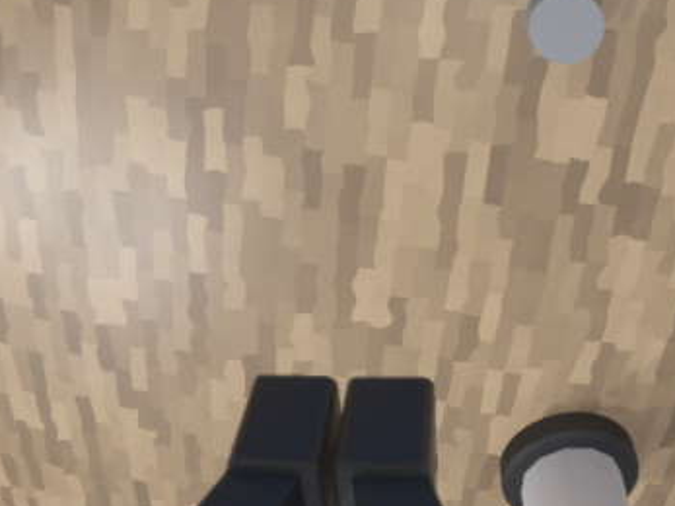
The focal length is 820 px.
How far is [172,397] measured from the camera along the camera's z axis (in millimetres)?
511

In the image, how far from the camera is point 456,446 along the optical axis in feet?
1.67

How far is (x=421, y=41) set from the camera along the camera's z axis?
37.9 centimetres

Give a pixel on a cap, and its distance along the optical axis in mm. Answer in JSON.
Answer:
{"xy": [565, 22], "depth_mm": 348}

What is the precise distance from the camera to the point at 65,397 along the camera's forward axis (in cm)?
52.2

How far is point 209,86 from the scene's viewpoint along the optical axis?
1.317ft
